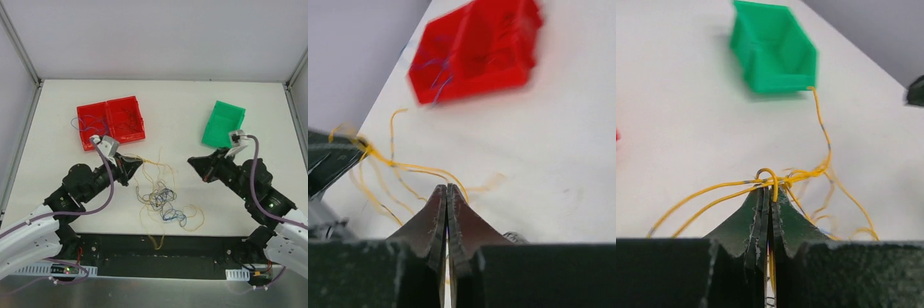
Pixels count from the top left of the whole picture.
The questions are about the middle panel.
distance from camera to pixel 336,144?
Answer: ~25.7 centimetres
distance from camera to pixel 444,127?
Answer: ~53.7 centimetres
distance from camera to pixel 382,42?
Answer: ~81.0 centimetres
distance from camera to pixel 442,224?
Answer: ~9.1 centimetres
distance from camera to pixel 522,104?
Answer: ~44.6 centimetres
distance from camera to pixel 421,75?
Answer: ~56.3 centimetres
